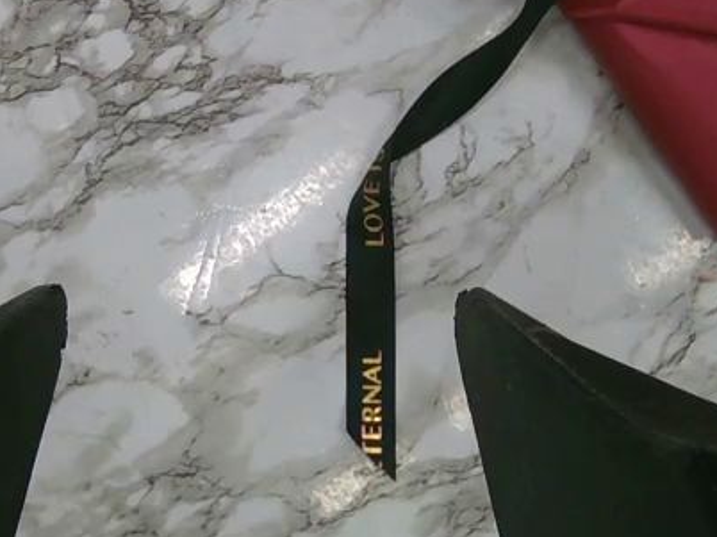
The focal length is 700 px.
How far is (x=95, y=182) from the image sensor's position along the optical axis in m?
0.359

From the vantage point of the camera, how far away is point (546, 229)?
35.3 cm

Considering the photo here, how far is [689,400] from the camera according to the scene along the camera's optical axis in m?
0.092

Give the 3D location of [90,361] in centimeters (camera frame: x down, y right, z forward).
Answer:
(5.0, -14.4, 36.7)

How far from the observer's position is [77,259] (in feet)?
1.190

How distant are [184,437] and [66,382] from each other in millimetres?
71

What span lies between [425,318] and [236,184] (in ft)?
0.386

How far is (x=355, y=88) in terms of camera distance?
350 mm

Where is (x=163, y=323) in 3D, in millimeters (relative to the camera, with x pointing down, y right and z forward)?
(29, -103, 364)

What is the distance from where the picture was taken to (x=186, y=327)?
14.31 inches

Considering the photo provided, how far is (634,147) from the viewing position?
1.141ft

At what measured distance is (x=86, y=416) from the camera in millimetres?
369

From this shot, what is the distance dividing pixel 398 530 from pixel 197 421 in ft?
0.383

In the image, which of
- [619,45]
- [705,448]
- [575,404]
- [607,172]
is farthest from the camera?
[607,172]

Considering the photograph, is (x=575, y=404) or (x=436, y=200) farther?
(x=436, y=200)

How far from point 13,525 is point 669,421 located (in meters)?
0.108

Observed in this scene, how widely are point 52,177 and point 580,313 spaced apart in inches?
11.07

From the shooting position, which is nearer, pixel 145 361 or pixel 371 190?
pixel 371 190

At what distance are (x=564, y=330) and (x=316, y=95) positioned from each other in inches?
6.67

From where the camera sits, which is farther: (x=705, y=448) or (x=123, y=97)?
(x=123, y=97)

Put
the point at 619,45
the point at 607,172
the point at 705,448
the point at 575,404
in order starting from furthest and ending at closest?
the point at 607,172 → the point at 619,45 → the point at 575,404 → the point at 705,448

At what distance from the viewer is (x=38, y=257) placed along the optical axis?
36.3 cm

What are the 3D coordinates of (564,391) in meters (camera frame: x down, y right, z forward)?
(0.016, 0.027, 0.097)
